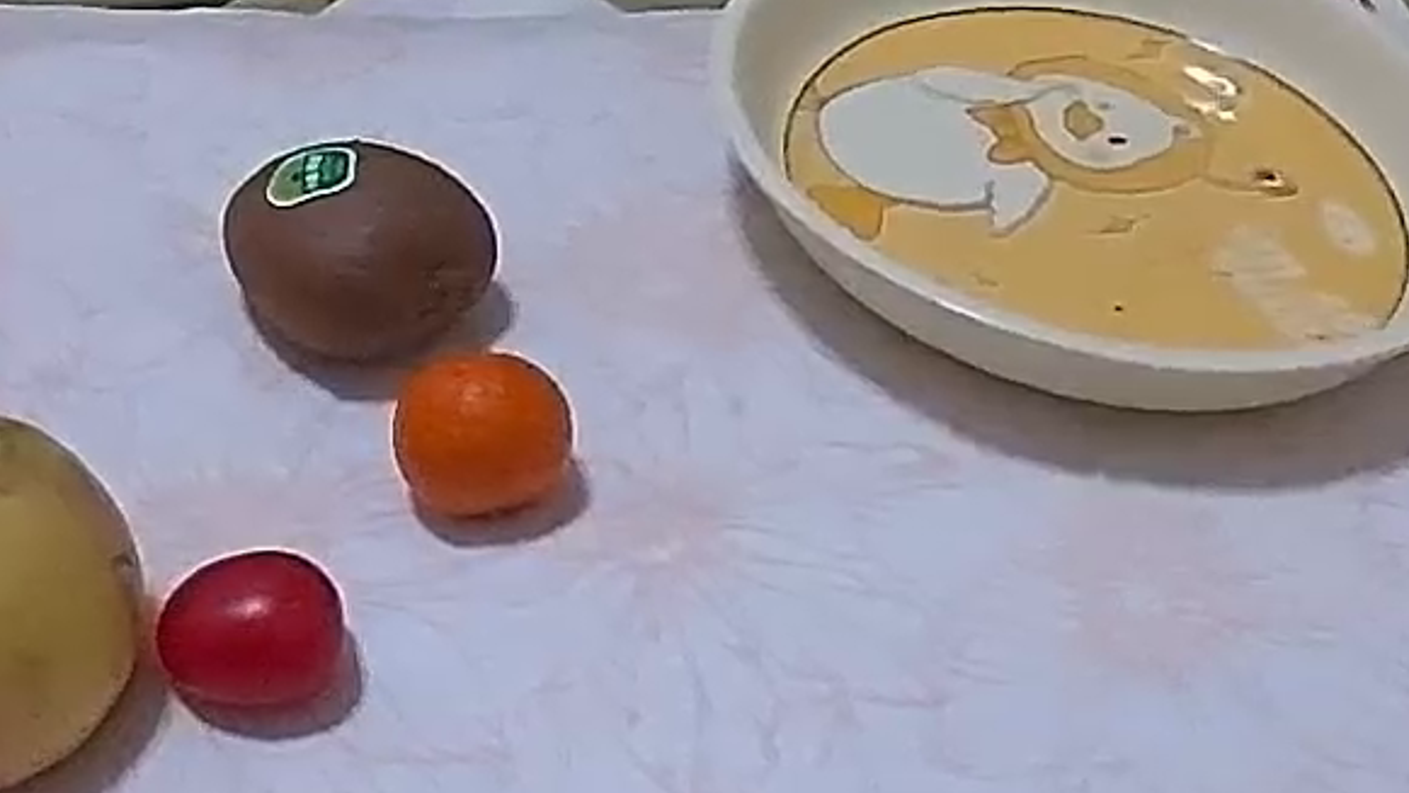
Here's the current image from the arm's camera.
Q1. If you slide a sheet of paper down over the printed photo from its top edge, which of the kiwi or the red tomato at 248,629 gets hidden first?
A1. the kiwi

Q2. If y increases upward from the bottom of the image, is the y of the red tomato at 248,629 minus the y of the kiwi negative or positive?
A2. negative

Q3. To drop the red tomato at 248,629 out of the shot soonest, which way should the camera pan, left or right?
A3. right

